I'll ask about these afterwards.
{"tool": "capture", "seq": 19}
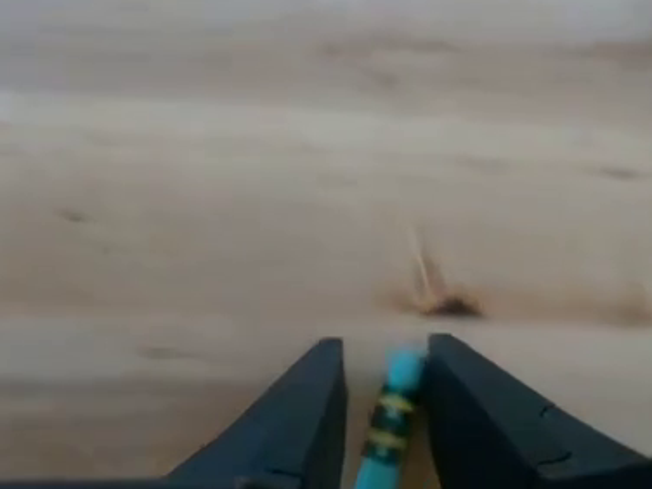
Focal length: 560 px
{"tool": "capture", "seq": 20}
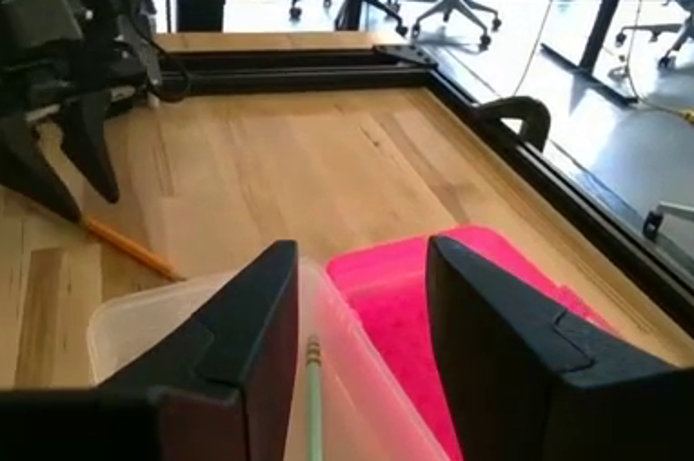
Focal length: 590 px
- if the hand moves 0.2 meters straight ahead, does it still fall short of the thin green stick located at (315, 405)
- nope
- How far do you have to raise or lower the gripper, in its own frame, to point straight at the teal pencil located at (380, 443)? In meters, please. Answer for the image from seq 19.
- A correction of 0.010 meters down.
